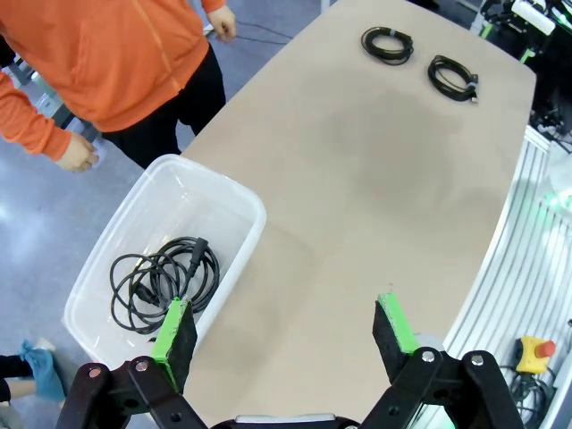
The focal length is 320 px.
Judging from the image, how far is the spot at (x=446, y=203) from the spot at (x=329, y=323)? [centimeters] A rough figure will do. Approximately 31 cm.
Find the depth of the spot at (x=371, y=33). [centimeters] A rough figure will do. The spot at (x=371, y=33) sits about 69 cm away.
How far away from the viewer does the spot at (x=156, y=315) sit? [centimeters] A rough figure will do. The depth is 46 cm.
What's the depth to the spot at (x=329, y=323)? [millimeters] It's about 501 mm away.
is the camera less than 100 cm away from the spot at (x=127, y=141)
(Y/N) Y
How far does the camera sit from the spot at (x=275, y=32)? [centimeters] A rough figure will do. Looks like 195 cm.
